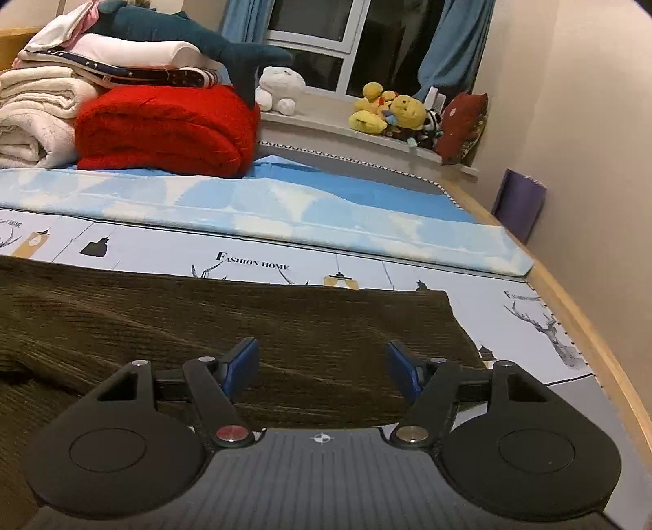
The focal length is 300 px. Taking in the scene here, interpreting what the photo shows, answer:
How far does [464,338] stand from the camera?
0.44 meters

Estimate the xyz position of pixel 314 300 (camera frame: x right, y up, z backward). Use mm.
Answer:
(-12, -36, -430)

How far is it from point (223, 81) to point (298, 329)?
905 mm

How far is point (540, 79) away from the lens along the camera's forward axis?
3.100 ft

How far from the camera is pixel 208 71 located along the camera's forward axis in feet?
2.43

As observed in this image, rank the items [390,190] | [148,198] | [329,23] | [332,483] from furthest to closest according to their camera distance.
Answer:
[329,23], [390,190], [148,198], [332,483]

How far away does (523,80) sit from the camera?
0.97 metres

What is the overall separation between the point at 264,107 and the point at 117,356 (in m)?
1.17

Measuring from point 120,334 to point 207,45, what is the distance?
905 mm

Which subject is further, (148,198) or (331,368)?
(148,198)

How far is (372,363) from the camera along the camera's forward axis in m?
0.36

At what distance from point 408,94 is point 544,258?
1.41 meters

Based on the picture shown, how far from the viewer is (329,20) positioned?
152.5cm

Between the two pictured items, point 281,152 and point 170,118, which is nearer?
point 170,118

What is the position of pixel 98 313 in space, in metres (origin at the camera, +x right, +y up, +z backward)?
(-0.281, -0.048, -0.303)

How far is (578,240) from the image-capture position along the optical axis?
33.28 inches

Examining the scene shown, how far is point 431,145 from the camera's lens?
51.81 inches

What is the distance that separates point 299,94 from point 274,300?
1.14 m

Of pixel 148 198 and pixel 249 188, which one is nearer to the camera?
pixel 148 198

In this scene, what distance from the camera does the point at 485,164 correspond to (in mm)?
1215

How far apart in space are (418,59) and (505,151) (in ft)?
3.35

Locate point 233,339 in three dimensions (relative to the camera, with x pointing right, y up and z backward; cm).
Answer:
(-10.7, -7.8, -34.9)

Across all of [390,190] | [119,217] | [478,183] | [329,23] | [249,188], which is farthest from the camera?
[329,23]
